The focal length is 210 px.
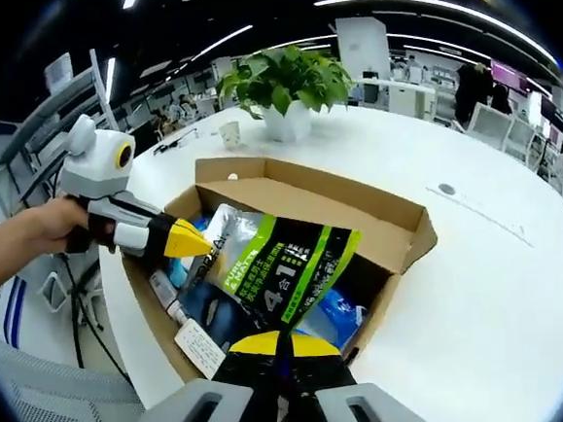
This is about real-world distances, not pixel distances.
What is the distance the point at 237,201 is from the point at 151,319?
15.7 cm

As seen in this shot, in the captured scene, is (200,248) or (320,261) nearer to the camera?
(320,261)

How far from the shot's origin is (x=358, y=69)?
4.00 m

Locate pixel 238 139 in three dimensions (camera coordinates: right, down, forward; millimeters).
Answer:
(-141, -241, 649)

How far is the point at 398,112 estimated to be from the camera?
2376 mm

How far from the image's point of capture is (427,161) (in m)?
0.41

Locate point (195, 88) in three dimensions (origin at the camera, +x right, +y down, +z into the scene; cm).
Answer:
(-257.6, -383.1, 512.7)

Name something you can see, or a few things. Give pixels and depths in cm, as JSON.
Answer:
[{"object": "soft pouch", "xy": [273, 268], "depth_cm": 14.2}]

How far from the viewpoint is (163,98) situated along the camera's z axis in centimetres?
477.4

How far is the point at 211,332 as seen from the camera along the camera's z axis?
141mm

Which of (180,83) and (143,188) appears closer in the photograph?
(143,188)

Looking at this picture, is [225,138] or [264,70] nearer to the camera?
[264,70]

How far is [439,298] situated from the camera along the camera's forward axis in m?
0.17

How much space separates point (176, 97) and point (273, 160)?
21.283 feet

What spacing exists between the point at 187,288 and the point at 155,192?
0.49 m

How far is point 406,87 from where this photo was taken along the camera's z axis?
2.06 meters

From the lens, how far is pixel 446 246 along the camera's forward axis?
22.6cm

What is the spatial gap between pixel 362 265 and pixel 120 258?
1.533ft
